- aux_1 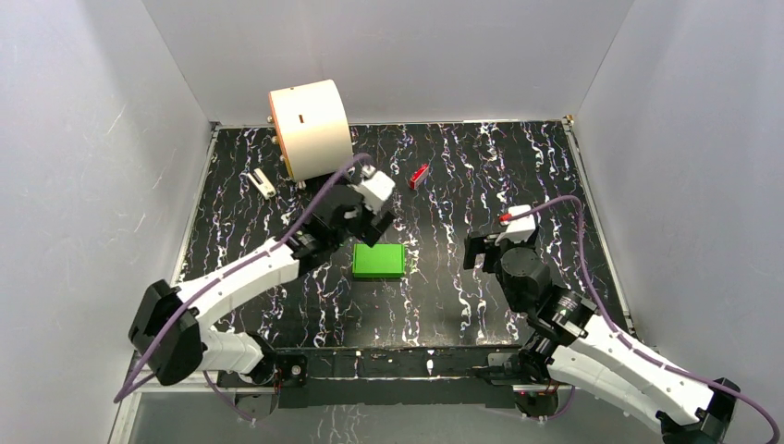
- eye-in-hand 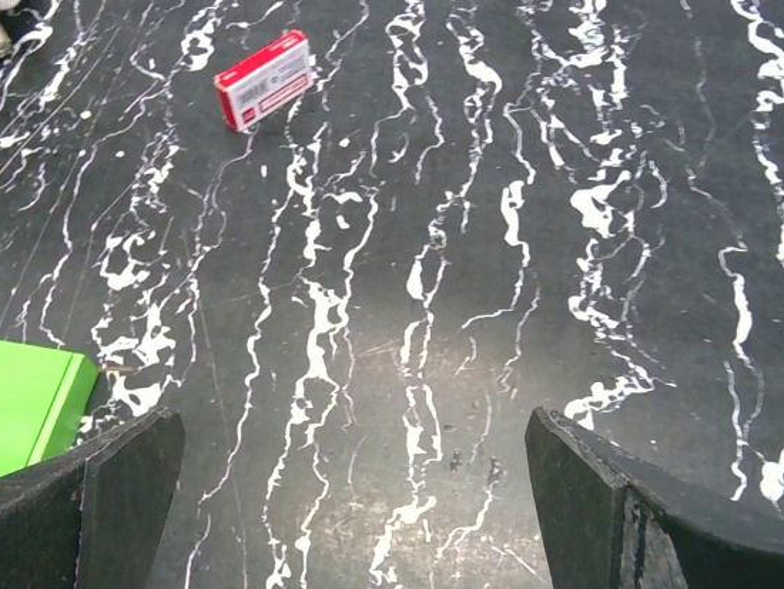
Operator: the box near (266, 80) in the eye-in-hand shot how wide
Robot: Best guess: 38 millimetres.
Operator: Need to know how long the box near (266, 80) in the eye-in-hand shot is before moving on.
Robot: Around 71 millimetres, longest side.
